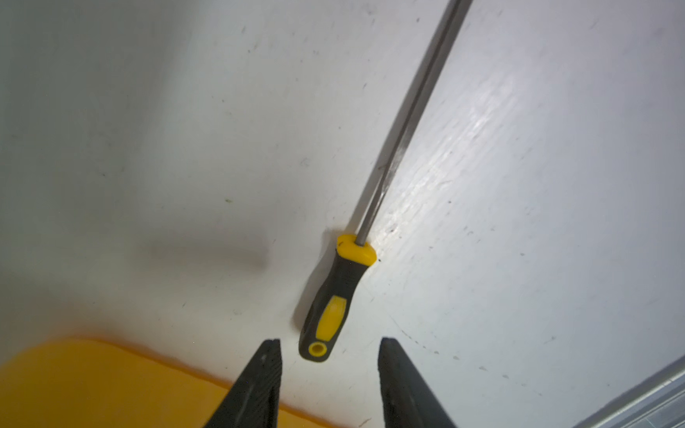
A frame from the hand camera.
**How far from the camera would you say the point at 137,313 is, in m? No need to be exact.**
0.13 m

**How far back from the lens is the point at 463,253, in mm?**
121 mm

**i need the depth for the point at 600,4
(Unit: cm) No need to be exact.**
9 cm

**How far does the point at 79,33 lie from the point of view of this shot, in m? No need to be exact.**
0.08 m

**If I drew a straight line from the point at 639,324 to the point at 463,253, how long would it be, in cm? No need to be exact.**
11 cm

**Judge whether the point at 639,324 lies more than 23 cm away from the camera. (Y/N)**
N

